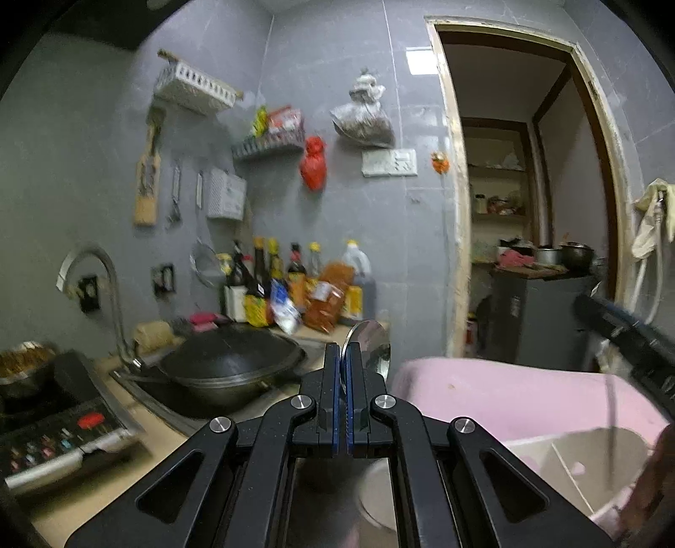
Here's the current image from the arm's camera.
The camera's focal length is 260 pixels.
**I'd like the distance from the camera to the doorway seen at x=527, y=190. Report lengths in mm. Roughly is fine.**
Around 1557 millimeters.

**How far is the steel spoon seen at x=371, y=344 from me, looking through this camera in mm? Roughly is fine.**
Estimated at 134 millimeters.

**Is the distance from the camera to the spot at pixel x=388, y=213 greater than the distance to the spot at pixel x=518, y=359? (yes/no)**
no

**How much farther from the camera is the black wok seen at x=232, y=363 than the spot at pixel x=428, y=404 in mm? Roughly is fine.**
Depth difference is 68 millimeters.

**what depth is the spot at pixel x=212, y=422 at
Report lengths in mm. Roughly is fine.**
65 millimeters, roughly.

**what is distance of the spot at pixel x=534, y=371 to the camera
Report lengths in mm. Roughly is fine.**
It's roughly 372 millimeters from the lens.

